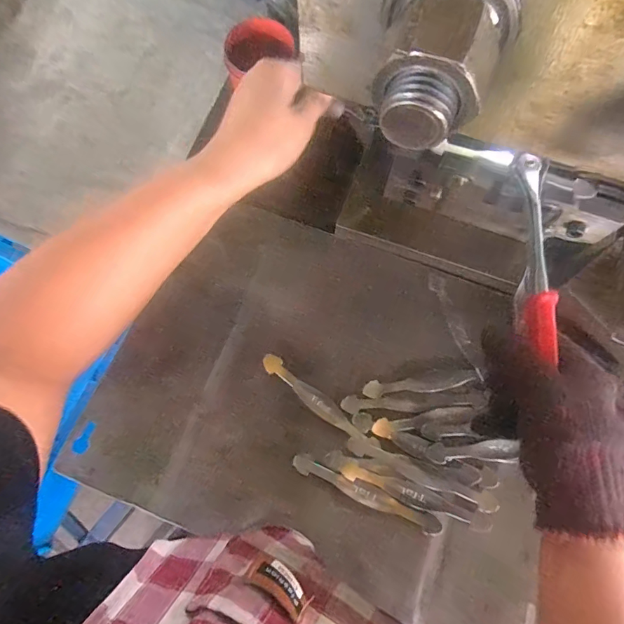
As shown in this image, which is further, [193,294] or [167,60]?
[167,60]

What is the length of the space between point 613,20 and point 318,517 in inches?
15.18

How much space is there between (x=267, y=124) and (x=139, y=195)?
0.096 metres

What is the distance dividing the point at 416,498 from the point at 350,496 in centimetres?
6.2

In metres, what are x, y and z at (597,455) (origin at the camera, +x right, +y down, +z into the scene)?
(0.172, 0.086, 0.255)

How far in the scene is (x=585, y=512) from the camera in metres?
0.248

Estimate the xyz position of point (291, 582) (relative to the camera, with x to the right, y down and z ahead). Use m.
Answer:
(-0.013, 0.168, 0.262)

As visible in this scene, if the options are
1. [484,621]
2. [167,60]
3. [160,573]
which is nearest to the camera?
[160,573]

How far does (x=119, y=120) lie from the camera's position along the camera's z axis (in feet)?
4.963

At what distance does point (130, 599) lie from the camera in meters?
0.238

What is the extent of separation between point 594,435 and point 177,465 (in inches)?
13.33

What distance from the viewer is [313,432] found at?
0.411 m

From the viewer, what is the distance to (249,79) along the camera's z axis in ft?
0.967

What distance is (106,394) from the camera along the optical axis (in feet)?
1.390

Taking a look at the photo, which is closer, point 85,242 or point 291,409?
point 85,242

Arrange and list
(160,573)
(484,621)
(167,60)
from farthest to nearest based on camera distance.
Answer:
1. (167,60)
2. (484,621)
3. (160,573)

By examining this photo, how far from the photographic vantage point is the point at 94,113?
1427mm

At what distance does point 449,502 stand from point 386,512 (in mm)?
60

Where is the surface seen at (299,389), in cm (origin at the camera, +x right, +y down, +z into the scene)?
(-1.2, 7.8, 42.7)

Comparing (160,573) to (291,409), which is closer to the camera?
(160,573)

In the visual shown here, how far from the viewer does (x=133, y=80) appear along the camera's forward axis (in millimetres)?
1530

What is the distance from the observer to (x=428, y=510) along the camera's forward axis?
397 mm

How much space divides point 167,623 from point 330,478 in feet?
0.644
